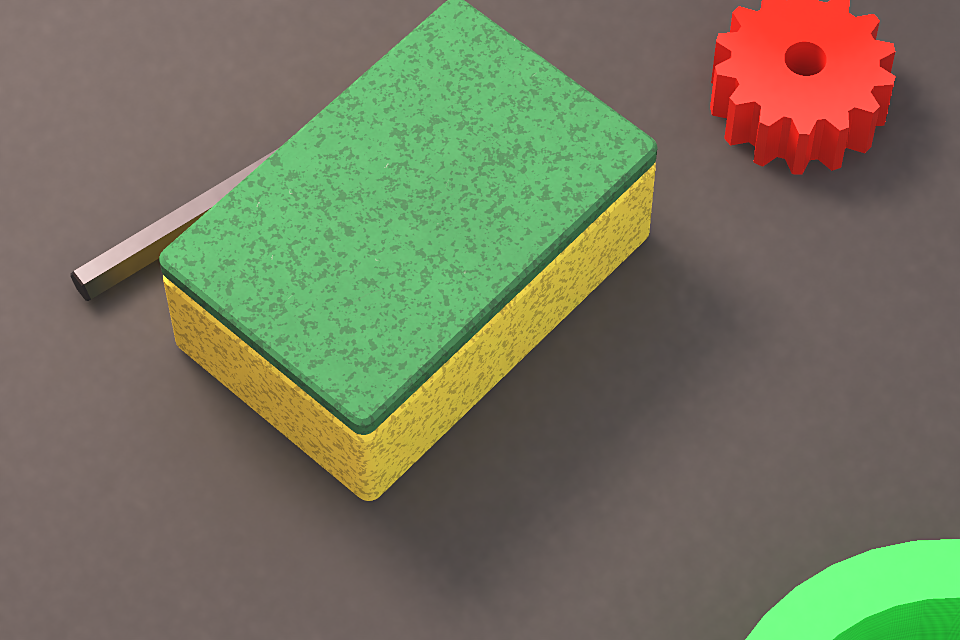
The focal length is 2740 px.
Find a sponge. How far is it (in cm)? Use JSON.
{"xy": [410, 245], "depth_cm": 56.9}
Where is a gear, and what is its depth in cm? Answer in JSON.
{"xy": [802, 81], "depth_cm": 61.5}
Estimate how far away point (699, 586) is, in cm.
57.0
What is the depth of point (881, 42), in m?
0.62
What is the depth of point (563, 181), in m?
0.58
